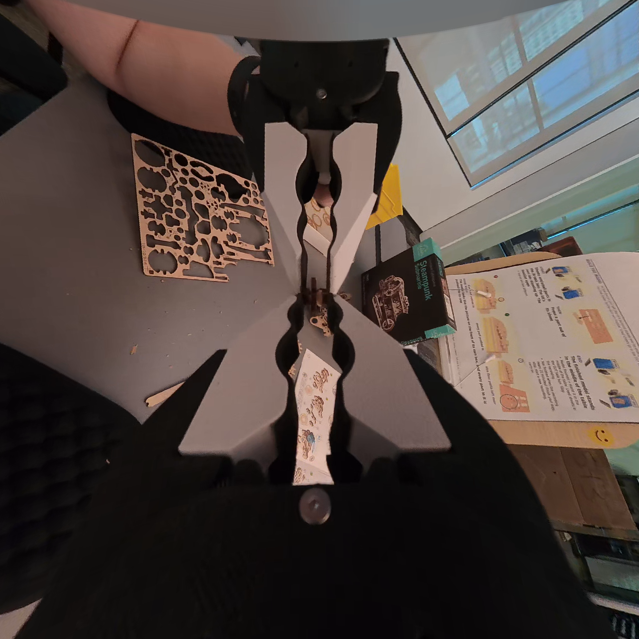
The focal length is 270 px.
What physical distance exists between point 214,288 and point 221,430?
303mm

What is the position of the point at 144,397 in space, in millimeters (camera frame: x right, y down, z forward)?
(-166, 74, 255)

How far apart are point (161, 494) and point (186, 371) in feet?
0.849

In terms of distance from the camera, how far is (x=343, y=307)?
0.119 m

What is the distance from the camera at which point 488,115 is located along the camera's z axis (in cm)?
254.8

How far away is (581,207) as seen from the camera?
9.119 ft

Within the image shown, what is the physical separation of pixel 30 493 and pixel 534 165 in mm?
3991

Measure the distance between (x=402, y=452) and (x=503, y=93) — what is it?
3.500 meters

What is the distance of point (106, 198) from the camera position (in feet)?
0.930

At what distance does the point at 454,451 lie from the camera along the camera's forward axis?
63mm

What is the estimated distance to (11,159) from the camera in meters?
0.237

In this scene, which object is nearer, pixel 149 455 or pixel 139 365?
pixel 149 455

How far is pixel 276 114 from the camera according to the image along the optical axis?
6.08 inches

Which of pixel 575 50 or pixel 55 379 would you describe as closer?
pixel 55 379

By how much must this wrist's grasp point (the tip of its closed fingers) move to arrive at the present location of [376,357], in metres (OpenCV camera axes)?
(0.021, 0.026, -0.062)

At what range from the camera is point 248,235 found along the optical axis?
407 millimetres

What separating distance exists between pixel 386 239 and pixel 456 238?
2929 mm

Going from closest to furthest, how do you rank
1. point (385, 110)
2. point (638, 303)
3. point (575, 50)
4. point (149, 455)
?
1. point (149, 455)
2. point (385, 110)
3. point (638, 303)
4. point (575, 50)

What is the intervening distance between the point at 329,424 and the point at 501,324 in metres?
0.344

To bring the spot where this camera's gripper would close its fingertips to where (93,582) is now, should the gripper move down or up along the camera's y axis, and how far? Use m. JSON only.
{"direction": "down", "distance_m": 0.054}

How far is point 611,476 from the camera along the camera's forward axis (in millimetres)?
1798

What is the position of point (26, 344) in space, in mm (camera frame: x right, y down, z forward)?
(-230, 20, 210)

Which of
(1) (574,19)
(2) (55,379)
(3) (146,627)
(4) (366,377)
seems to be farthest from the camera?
(1) (574,19)

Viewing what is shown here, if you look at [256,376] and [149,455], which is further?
[256,376]

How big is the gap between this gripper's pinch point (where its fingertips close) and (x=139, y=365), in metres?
0.211

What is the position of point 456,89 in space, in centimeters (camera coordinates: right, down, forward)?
(122.8, -206.3, 240.4)

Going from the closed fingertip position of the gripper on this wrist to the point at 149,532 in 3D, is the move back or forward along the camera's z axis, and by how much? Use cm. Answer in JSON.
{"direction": "back", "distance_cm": 10.6}
